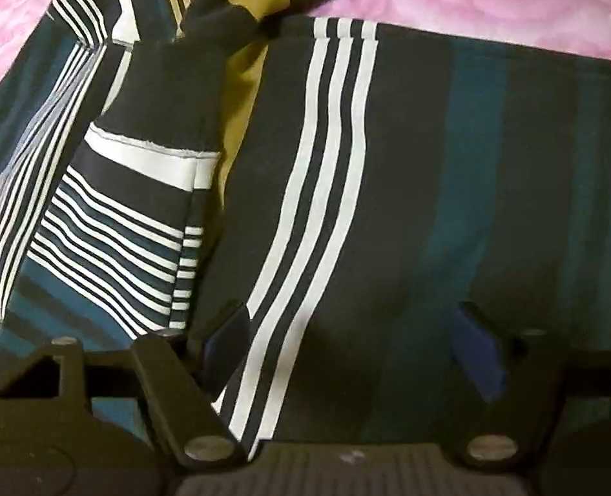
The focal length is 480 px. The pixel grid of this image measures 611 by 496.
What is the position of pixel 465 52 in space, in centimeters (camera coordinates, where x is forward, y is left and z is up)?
(22.8, -8.3, 10.2)

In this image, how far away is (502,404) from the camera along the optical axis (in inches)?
2.86

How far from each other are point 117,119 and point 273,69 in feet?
0.296

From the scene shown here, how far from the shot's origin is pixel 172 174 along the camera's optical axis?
0.234 m

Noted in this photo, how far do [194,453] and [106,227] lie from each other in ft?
0.669

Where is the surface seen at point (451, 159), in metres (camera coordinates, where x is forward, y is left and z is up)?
(0.224, -0.070, 0.042)

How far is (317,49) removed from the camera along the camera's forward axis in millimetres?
248

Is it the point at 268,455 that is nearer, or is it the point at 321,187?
the point at 268,455

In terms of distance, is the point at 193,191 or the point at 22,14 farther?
the point at 22,14

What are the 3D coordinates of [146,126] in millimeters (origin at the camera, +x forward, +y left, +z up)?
(238, 84, 61)

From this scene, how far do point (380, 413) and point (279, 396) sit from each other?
0.159 ft

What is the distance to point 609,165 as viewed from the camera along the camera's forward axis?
20.5cm

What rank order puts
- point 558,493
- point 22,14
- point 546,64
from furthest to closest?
1. point 22,14
2. point 546,64
3. point 558,493

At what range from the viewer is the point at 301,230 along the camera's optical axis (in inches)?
9.23

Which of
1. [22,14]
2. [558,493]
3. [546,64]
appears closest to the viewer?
[558,493]

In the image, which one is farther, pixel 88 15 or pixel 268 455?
pixel 88 15

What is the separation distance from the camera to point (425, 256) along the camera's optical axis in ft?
0.723

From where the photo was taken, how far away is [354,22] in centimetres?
24.5

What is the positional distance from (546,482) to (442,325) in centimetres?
16.6

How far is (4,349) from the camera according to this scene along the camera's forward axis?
274mm

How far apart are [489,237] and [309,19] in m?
0.157

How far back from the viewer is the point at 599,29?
0.695ft
